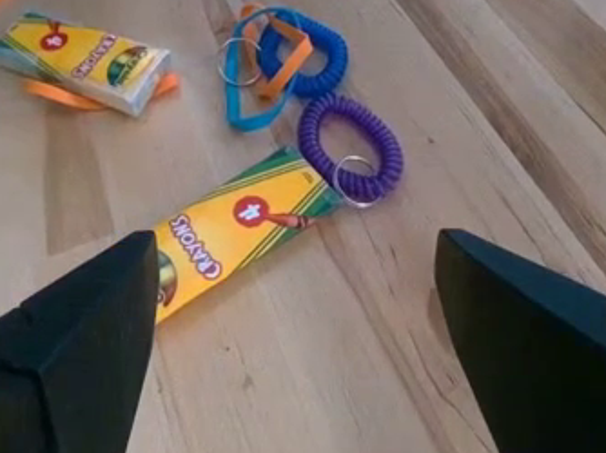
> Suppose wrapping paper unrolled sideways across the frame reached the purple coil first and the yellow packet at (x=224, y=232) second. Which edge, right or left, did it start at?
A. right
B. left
A
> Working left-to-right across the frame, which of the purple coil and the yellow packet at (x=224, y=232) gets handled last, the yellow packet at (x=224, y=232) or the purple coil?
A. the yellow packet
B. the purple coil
B
